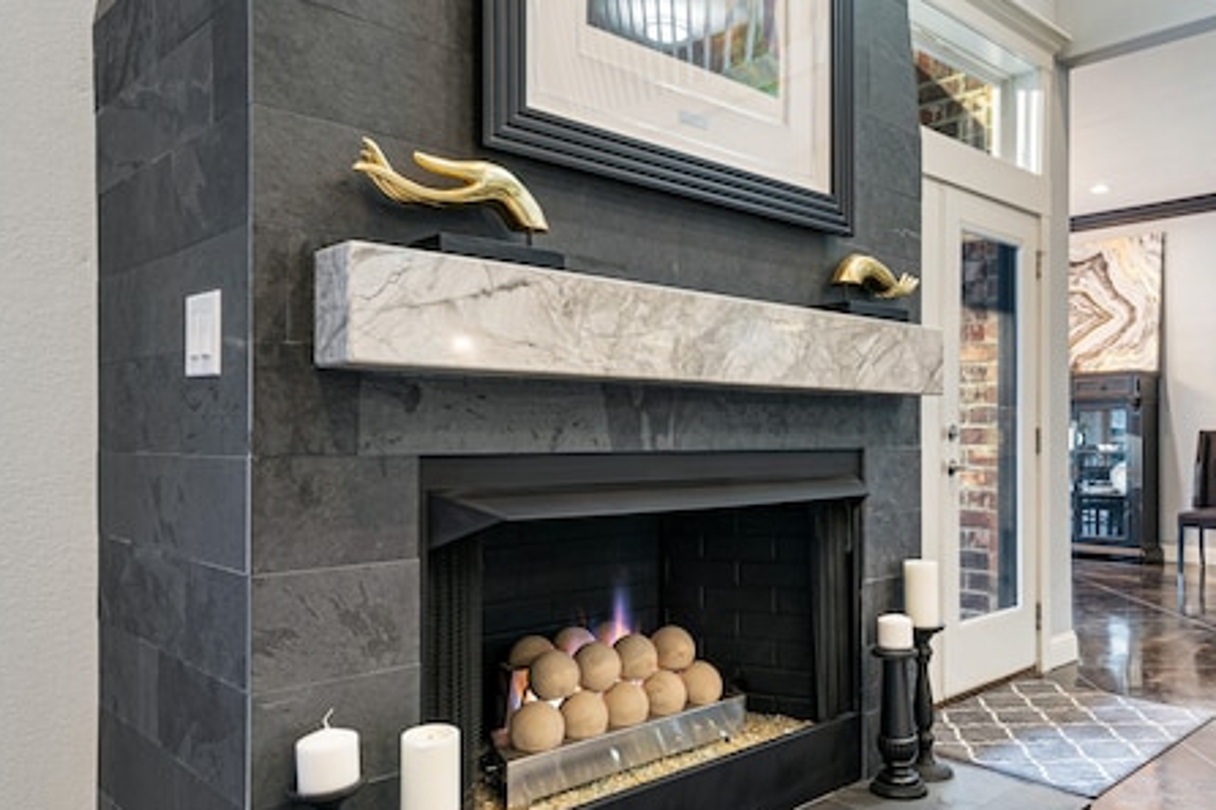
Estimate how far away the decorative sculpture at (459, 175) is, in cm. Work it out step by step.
Endpoints: (351, 167), (545, 214)
Physical span ≈ 29.0 cm
Span in pixels = √((545 − 351)² + (214 − 167)²) = 200 px
Focal length ≈ 940 px
Depth = focal length × physical span ÷ span in pixels = 940 × 29.0 ÷ 200 = 136.3 cm
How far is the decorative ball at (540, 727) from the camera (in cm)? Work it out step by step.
Endpoints: (507, 727), (565, 727)
Physical span ≈ 10.8 cm
Span in pixels = 565 − 507 = 58 px
Depth = focal length × physical span ÷ span in pixels = 940 × 10.8 ÷ 58 = 175.0 cm
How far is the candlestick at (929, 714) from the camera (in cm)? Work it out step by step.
Endpoints: (924, 626), (935, 782)
Physical span ≈ 35.4 cm
Span in pixels = √((935 − 924)² + (782 − 626)²) = 156 px
Depth = focal length × physical span ÷ span in pixels = 940 × 35.4 ÷ 156 = 213.3 cm
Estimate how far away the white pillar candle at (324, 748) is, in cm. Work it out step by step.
Endpoints: (330, 709), (329, 796)
Physical span ≈ 11.0 cm
Span in pixels = √((330 − 329)² + (796 − 709)²) = 87 px
Depth = focal length × physical span ÷ span in pixels = 940 × 11.0 ÷ 87 = 118.9 cm
